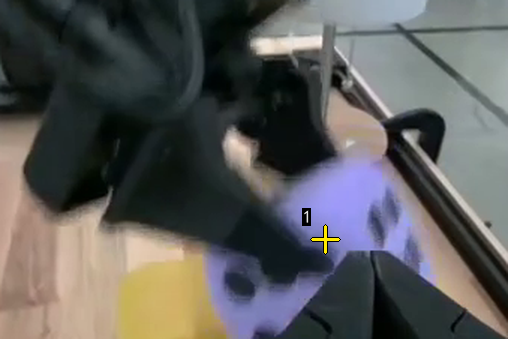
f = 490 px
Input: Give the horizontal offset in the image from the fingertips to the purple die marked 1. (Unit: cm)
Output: left: 1.0
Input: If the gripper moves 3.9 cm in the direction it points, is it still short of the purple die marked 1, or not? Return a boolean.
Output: true
